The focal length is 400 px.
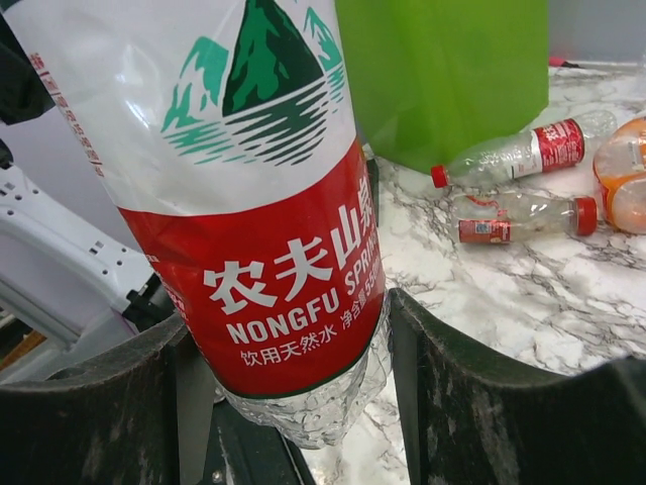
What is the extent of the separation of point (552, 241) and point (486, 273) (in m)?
0.08

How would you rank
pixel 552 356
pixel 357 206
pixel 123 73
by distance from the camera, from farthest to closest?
pixel 552 356
pixel 357 206
pixel 123 73

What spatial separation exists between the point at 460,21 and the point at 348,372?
1.618 ft

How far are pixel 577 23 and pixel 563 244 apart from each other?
0.46 m

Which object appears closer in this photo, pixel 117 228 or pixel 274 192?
pixel 274 192

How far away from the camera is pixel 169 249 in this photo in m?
0.09

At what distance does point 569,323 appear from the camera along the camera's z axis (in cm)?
37.4

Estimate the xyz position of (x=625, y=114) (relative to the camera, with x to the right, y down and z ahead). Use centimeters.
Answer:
(41.7, -18.2, 54.5)

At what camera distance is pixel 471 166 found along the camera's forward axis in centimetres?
54.5

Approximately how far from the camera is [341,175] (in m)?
0.09

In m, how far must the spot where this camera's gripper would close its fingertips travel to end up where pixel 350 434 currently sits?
0.29

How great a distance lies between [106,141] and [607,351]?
410mm

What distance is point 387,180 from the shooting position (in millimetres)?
681

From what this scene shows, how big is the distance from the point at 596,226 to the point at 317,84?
0.45 metres

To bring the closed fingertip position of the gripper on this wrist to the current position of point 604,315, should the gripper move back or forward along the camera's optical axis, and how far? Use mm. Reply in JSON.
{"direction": "forward", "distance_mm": 217}

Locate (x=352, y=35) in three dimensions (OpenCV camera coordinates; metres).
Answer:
(0.036, -0.281, 0.528)

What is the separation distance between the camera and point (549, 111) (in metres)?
0.62

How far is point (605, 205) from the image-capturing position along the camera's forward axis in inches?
16.13

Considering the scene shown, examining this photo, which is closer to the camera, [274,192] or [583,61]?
[274,192]

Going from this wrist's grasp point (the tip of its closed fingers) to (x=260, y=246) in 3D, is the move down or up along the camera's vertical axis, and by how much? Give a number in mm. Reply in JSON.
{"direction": "up", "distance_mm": 19}

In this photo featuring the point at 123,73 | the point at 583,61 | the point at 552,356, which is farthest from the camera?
the point at 583,61

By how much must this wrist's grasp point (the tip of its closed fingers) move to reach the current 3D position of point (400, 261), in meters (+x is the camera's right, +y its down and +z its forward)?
(0.105, 0.002, 0.381)

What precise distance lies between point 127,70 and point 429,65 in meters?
0.48

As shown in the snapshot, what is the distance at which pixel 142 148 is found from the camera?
0.242ft

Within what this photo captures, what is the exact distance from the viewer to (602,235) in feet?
1.40

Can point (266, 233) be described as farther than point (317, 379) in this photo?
No

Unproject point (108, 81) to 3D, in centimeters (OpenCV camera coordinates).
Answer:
(-3.8, -2.9, 6.9)
